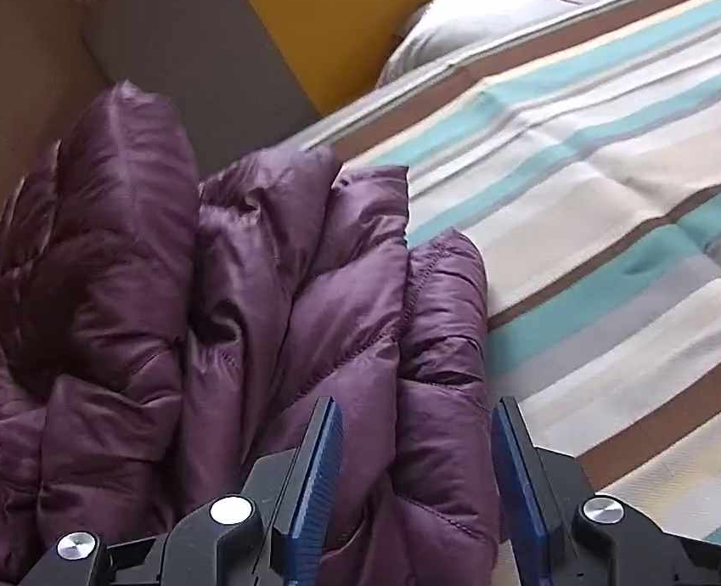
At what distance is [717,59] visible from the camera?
285 mm

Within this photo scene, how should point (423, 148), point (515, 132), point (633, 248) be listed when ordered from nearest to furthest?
point (633, 248) < point (515, 132) < point (423, 148)

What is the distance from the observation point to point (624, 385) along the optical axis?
0.179 metres

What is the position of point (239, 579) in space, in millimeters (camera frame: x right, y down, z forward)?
(-19, 43, 69)

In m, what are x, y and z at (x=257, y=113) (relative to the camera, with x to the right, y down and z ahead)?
(-0.241, -0.406, 1.126)

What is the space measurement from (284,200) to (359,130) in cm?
27.9

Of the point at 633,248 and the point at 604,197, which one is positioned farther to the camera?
the point at 604,197

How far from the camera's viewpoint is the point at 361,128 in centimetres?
45.2

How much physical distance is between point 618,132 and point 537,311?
0.474ft

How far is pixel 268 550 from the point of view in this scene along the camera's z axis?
0.076 metres

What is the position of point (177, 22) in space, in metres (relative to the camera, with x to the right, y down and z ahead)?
(-0.433, -0.606, 1.021)

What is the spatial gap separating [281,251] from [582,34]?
0.371 m

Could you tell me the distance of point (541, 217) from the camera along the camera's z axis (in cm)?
26.6

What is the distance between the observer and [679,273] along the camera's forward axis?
197 millimetres

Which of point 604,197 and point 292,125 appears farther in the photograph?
point 292,125

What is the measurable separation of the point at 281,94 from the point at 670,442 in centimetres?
112.1

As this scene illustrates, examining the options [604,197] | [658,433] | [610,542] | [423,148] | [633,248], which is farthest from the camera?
[423,148]

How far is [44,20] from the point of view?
3.803 feet

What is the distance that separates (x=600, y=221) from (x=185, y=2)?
1.115 meters

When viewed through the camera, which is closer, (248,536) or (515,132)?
(248,536)

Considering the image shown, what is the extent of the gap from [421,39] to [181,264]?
69.8 cm

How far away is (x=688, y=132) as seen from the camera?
0.254 meters

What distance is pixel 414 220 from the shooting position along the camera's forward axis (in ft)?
1.053
